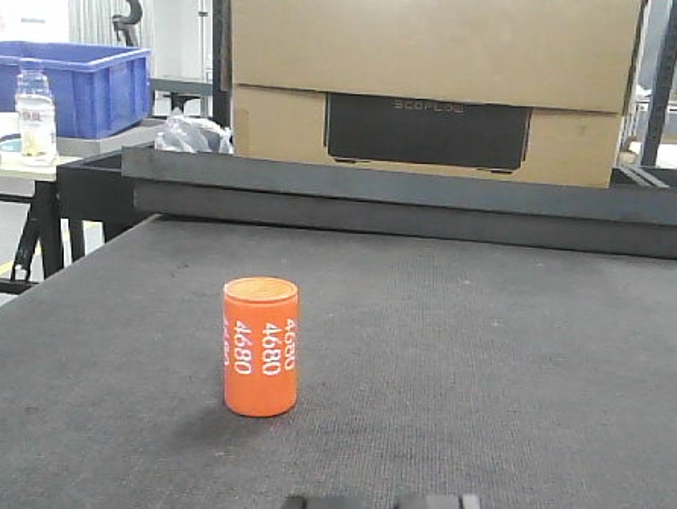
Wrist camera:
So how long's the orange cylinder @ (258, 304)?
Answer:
85 mm
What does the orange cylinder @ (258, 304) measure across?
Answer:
43 mm
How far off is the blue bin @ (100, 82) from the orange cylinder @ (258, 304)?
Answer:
1187 mm
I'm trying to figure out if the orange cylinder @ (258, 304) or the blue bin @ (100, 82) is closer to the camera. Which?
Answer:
The orange cylinder
